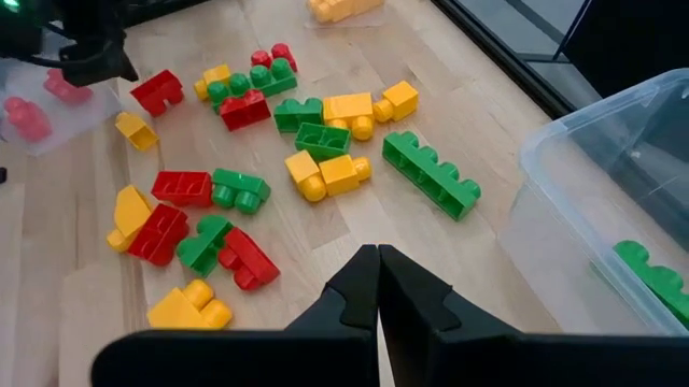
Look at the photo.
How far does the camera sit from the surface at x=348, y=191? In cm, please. 42.0 centimeters
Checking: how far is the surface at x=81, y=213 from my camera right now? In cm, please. 44.1 centimeters
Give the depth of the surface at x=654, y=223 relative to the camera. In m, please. 0.363 meters
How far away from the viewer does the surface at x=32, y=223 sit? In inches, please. 17.4 inches
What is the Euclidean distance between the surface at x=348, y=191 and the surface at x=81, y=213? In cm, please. 34.4 centimeters
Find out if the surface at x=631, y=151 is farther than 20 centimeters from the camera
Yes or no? yes
